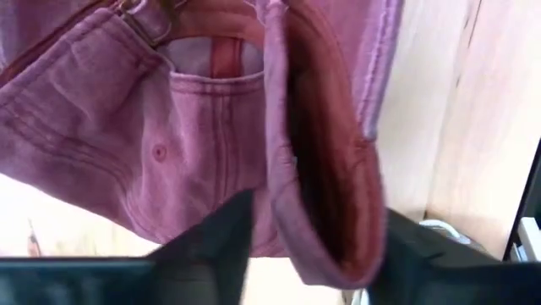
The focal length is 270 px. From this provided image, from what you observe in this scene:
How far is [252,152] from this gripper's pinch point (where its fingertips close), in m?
0.050

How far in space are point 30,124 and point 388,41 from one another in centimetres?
15.0

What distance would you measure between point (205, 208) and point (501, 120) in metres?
0.176

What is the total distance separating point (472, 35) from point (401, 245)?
139 millimetres

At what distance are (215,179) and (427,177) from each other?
128mm

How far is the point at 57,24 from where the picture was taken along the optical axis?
0.391ft

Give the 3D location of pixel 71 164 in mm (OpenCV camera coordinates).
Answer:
(-101, 5, 136)

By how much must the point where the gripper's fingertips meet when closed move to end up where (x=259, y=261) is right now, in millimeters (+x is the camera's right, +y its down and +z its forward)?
(-19, 55, 81)

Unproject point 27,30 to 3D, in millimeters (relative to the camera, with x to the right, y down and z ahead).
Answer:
(-104, -53, 115)

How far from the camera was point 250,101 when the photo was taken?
0.144 meters

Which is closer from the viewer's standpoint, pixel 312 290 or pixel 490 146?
pixel 490 146

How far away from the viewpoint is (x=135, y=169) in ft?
0.481

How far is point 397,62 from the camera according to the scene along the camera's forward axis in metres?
0.149

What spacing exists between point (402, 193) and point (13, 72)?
0.684ft

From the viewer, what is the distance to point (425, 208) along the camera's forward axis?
0.173 m

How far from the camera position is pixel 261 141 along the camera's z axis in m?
0.150

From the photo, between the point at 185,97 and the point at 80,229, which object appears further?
the point at 80,229

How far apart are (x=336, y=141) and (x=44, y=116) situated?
0.128 metres

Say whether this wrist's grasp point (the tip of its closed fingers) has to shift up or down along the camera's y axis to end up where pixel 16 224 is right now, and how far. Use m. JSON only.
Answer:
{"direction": "down", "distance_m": 0.029}

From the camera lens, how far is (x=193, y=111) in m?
0.137

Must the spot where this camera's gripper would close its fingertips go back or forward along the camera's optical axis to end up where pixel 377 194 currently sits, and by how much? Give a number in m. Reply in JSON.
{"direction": "back", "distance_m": 0.028}

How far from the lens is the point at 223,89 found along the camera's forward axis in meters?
0.137

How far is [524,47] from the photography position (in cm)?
14.4

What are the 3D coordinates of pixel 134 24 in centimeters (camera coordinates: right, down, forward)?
(-6.2, -5.9, 12.3)

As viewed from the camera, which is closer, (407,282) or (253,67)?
(407,282)

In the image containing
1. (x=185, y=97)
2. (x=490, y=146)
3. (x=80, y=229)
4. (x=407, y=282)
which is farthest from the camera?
(x=80, y=229)

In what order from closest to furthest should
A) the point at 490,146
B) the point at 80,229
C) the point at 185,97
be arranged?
the point at 185,97
the point at 490,146
the point at 80,229
